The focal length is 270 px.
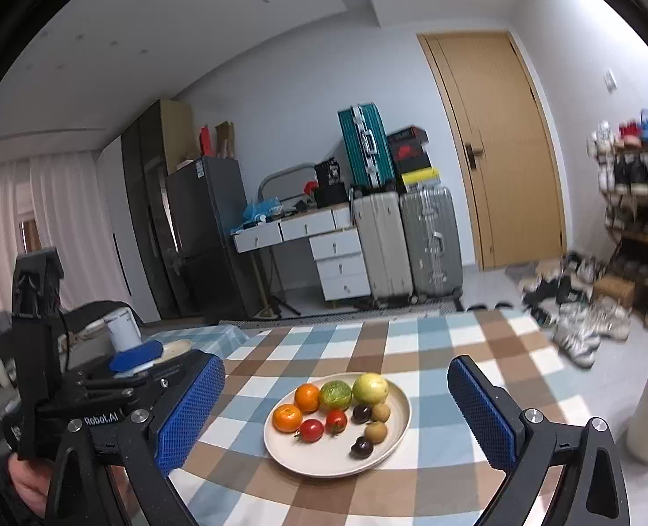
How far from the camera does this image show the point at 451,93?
1762mm

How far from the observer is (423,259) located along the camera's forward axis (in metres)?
1.694

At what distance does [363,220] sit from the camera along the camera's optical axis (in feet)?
5.796

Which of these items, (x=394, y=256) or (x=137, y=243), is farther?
(x=137, y=243)

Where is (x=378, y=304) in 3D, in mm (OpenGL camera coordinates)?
(386, -291, -1872)

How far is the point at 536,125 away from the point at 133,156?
12.994ft

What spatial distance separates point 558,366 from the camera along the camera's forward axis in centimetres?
27.2

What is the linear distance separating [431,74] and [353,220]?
4.889 feet

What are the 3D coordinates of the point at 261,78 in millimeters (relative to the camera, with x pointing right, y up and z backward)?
(-625, 1829, -2182)

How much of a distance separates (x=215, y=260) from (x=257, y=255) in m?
0.371

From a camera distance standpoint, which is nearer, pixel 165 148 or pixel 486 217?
pixel 486 217

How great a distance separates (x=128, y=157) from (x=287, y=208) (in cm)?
203.6

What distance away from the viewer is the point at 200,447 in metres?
0.314

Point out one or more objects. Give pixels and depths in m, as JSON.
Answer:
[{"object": "cloth", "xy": [435, 340], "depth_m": 0.477}]

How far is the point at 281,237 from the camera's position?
1.959m

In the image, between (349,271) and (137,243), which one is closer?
(349,271)

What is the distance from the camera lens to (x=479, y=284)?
1809 millimetres

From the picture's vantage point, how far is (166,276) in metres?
2.510
